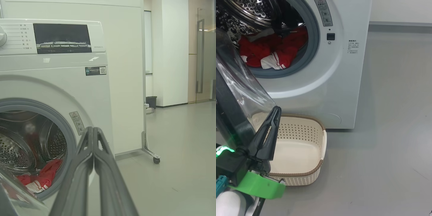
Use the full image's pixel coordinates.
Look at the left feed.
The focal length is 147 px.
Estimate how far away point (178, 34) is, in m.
2.852
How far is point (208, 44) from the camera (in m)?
3.076
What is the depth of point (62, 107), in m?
0.421
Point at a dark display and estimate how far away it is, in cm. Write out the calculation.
Location: (62, 38)
Edge pixels: (35, 38), (89, 38)
Apparent size = 89 − 35 = 54 px
True size ≈ 14.5 cm
Distance = focal length × true size / apparent size = 147 × 14.5 / 54 = 39.5 cm
